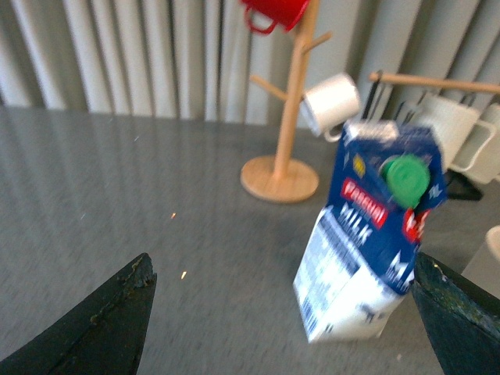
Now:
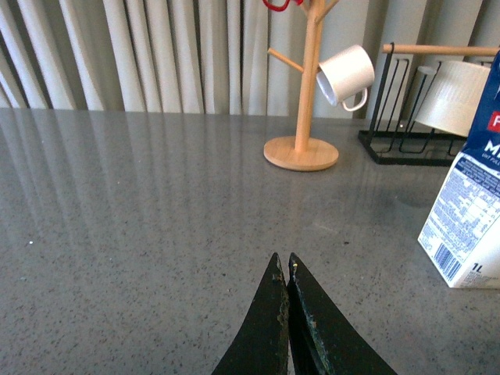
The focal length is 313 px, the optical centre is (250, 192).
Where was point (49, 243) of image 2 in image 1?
[1, 307]
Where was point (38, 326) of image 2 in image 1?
out of view
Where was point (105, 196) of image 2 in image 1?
[68, 236]
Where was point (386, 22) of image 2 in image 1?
[372, 35]
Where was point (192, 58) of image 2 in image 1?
[166, 61]
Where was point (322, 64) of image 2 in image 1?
[306, 93]
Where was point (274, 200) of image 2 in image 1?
[251, 242]
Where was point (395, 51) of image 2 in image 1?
[382, 81]
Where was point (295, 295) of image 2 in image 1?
on the gripper
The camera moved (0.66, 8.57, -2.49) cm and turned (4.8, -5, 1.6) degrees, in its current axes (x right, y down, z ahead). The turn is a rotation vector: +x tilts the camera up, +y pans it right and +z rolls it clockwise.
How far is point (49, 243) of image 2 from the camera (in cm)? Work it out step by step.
Same point in image 1: (1, 307)
Lens distortion: small
Without the rotation = (1, 307) rotated by (-4.8, 5, -1.6) degrees = (39, 336)
Disparity in y = 336 - 243 = 93 px
Pixels from centre = 336 - 192 = 144 px
Depth = (focal length · move down - pixels from centre · move ahead) / disparity = (313 · 8.57 - 144 · (-2.49)) / 93 = (2682.41 - (-358.56)) / 93 = 3040.97 / 93 = 32.7 cm
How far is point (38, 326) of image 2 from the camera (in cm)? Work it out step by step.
Same point in image 1: out of view, so can't triangulate
Depth by eye ≈ 24.1 cm
